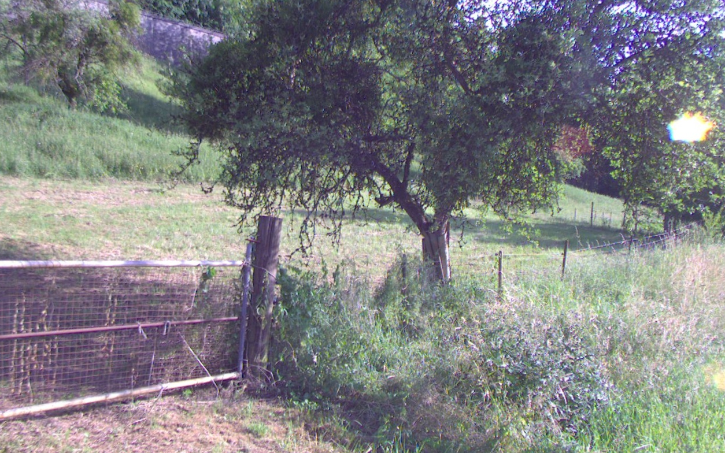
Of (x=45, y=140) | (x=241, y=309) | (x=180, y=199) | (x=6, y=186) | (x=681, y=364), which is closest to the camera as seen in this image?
(x=241, y=309)

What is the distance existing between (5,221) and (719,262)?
19119 millimetres

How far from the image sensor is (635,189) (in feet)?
30.7

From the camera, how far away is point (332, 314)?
6.42 metres

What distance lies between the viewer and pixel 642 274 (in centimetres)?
1379

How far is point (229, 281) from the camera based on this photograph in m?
5.49

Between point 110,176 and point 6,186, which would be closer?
point 6,186

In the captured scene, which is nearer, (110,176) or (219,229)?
(219,229)

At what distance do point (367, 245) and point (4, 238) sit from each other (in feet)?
32.1

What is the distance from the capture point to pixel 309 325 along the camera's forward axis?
19.2ft

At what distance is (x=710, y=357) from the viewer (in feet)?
23.9

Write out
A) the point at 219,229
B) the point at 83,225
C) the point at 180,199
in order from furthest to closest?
1. the point at 180,199
2. the point at 219,229
3. the point at 83,225

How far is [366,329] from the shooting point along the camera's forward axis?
631cm

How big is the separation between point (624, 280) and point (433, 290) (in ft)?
18.8

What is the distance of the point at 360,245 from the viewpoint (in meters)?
17.6

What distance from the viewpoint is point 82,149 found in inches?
956

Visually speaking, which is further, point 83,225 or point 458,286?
point 83,225

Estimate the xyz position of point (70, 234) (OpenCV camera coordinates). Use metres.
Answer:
(-6.89, 0.18, 12.92)

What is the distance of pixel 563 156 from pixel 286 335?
6379 millimetres

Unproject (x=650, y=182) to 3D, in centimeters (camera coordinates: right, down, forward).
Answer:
(421, -61, 907)

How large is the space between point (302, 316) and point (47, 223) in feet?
35.6

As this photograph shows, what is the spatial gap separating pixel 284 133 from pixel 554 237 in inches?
632

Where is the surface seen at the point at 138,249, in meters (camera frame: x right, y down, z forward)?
(-5.30, 0.51, 13.09)
